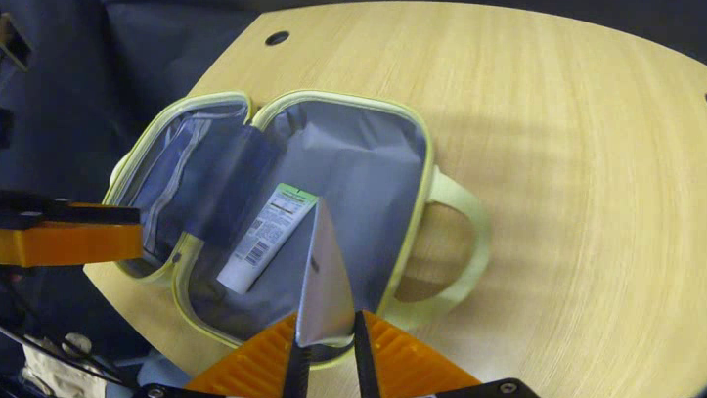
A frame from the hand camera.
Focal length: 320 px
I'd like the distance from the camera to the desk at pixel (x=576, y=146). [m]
0.303 meters
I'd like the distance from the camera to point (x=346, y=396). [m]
0.261 meters
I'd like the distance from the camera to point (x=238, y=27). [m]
0.642 meters
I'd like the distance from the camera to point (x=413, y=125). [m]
0.303 meters
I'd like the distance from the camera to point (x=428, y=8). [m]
0.477 meters
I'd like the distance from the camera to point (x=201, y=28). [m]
0.615 meters
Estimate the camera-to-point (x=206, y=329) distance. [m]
0.260 meters
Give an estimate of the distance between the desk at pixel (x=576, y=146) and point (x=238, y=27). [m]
0.766 meters
